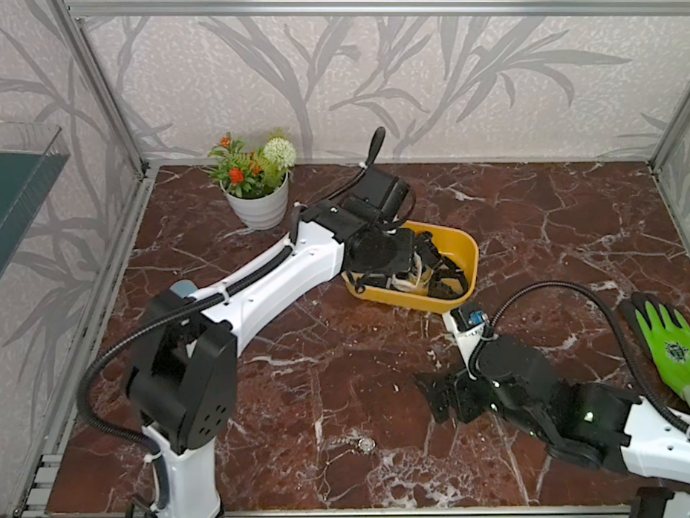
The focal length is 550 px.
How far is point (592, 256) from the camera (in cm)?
107.5
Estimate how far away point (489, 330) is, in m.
0.672
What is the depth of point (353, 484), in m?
0.811
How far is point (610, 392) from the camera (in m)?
0.582
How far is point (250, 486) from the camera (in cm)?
80.9
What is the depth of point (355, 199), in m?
0.706
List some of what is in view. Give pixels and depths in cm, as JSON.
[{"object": "green and black work glove", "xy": [676, 350], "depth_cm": 92.3}, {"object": "artificial green flower plant", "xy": [245, 172], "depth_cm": 100.5}]
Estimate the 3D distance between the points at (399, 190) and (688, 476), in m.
0.433
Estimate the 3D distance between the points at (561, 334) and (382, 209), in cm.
46.7
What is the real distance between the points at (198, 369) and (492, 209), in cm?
79.8
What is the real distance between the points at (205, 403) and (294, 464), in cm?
40.9
